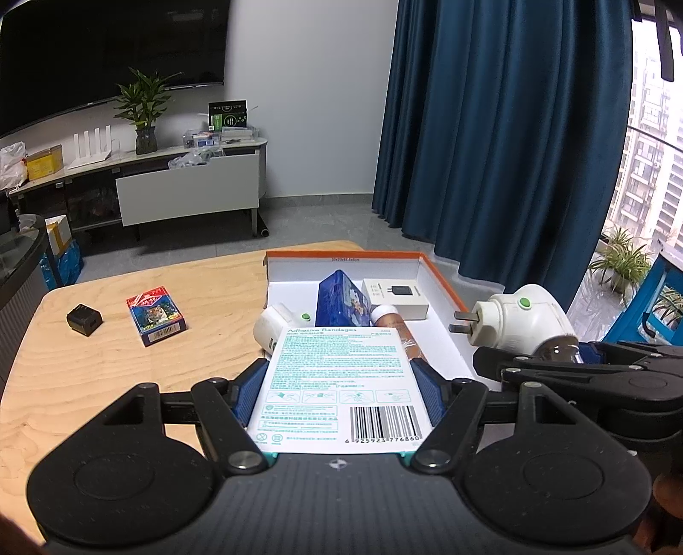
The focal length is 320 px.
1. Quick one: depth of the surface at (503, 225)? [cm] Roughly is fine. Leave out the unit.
112
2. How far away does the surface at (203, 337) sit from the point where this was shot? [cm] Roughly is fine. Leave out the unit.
34
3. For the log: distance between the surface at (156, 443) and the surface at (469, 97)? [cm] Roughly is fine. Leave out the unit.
141
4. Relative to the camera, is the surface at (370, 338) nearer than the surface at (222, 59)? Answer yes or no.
Yes.
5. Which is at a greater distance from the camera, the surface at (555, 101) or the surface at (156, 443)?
surface at (555, 101)
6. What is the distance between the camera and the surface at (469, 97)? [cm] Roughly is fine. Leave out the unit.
104
